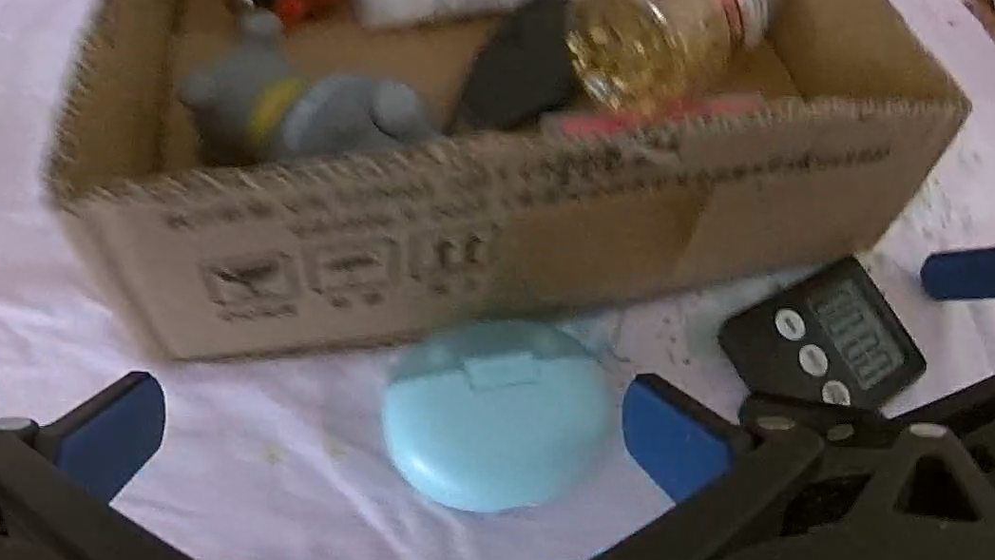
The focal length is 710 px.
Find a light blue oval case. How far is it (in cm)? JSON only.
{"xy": [499, 412], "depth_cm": 16.5}
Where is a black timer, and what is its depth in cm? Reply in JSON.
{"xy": [827, 338], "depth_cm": 19.2}
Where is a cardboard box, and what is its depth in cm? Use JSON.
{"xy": [420, 240], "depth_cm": 15.9}
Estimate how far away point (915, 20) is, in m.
0.320
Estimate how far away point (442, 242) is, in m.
0.162
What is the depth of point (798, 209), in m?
0.179
